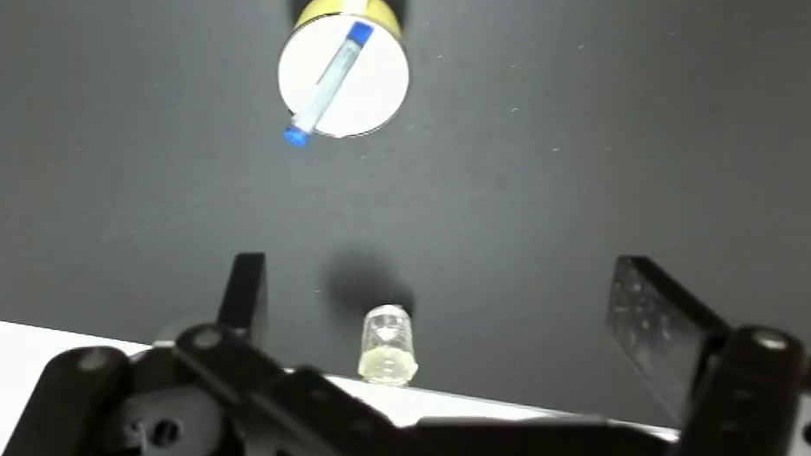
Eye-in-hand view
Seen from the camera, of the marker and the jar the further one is the jar.
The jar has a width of five centimetres.
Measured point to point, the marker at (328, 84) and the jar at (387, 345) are thirty centimetres apart.
